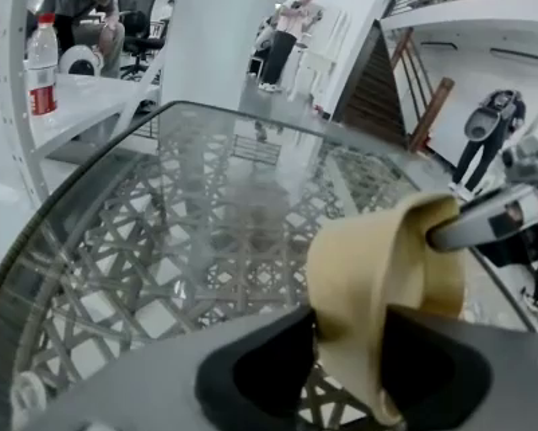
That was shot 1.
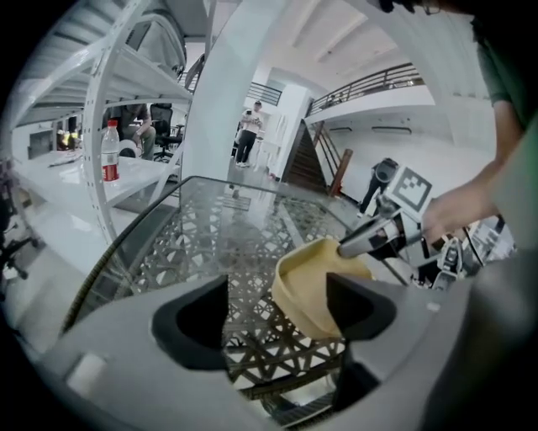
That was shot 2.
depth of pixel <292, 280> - 18 cm
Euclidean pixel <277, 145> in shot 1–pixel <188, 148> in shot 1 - 17 cm
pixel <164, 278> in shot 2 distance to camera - 13 cm
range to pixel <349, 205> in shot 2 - 303 cm
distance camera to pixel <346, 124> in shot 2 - 342 cm
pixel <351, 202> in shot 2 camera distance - 355 cm
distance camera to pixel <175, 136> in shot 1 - 34 cm
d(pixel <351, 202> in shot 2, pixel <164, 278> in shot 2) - 429 cm
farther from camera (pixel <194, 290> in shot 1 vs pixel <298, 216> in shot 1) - Pixel <298, 216> in shot 1
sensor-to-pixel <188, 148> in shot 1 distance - 32 cm
